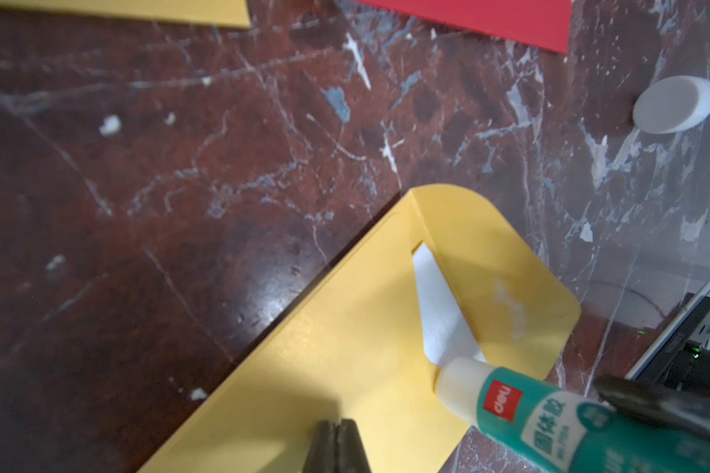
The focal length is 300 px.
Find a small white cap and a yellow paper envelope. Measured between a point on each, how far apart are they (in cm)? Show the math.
Small white cap: pixel (678, 101), depth ≈ 14.1 cm
Yellow paper envelope: pixel (339, 362), depth ≈ 9.2 cm
Offset across the image ≈ 19.0 cm
Depth offset = 14.1 - 9.2 = 4.9 cm
Total distance = √(offset across the image² + depth offset²) = √(19.0² + 4.9²) = 19.6 cm
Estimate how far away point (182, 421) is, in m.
0.07
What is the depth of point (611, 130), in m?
0.15
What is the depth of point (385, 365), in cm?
10.2
